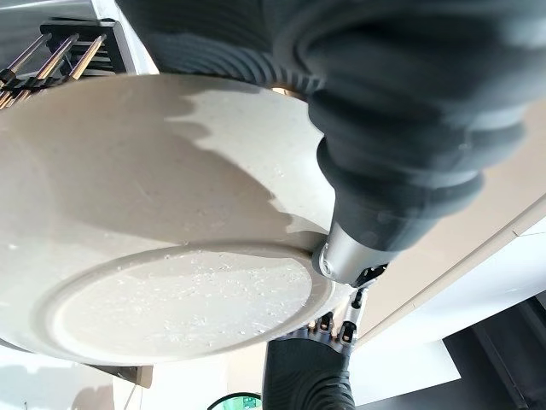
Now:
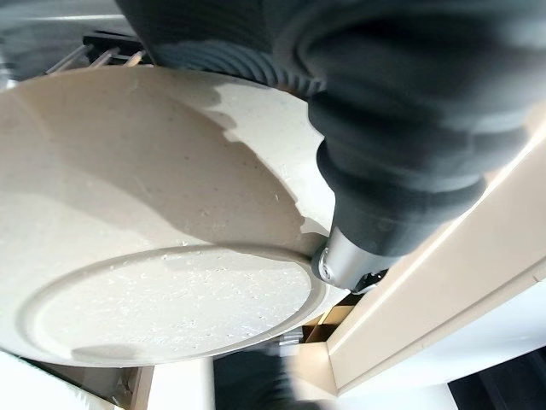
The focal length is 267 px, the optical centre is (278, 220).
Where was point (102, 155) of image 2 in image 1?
[82, 188]
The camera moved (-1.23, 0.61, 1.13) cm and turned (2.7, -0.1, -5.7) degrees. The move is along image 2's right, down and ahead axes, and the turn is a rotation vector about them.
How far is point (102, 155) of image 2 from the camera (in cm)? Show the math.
Same point in image 1: (82, 188)
Lens distortion: small
Corrected for the turn = (82, 188) rotated by (-2.7, 0.1, 5.7) degrees = (87, 182)
Shift in y = 182 - 155 = 27 px
Pixels from centre = 182 - 220 = -38 px
Depth = (focal length * move down - pixels from centre * move ahead) / shift = (267 * 0.61 - (-38) * 1.13) / 27 = (162.87 - (-42.94)) / 27 = 205.81 / 27 = 7.6 cm
